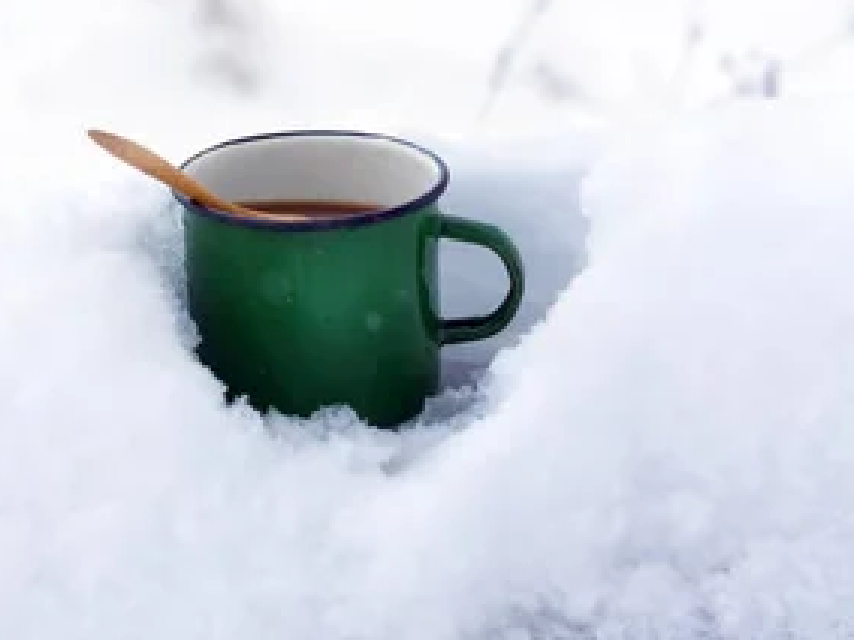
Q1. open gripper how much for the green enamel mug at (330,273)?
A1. approximately 92 mm

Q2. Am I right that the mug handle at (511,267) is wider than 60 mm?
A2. no

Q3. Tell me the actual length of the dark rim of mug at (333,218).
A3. approximately 81 mm

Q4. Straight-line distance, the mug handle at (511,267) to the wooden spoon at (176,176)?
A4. approximately 107 mm

